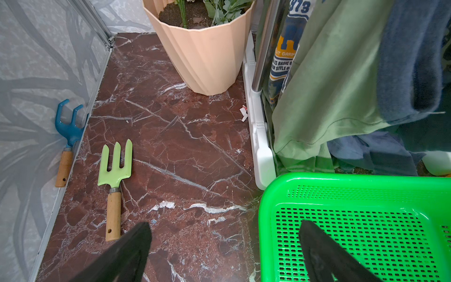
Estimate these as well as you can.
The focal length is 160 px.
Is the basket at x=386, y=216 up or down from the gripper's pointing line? down
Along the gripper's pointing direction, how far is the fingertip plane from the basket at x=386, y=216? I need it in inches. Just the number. 5.9
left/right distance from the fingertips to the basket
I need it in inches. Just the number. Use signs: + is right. 12.5
